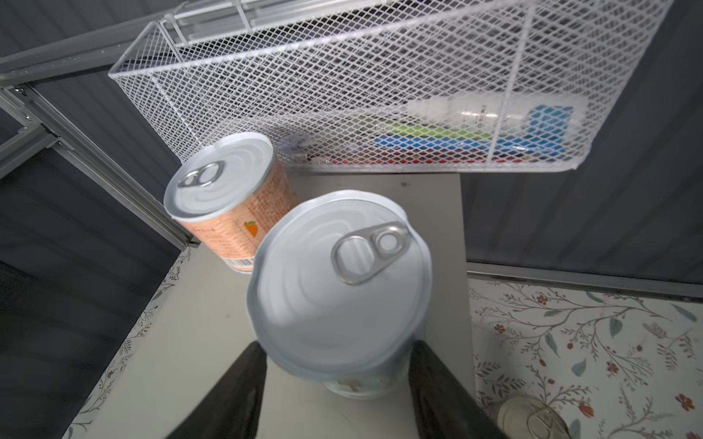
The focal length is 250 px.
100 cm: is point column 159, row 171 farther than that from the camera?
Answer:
No.
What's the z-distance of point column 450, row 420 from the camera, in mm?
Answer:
Close to 64 mm.
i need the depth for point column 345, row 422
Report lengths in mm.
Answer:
Approximately 119 mm.
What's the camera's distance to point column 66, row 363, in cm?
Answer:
Maybe 53.8 cm.
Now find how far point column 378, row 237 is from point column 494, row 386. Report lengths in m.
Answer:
Around 0.432 m, point to point.
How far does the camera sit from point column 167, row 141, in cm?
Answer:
Maybe 26.9 cm.
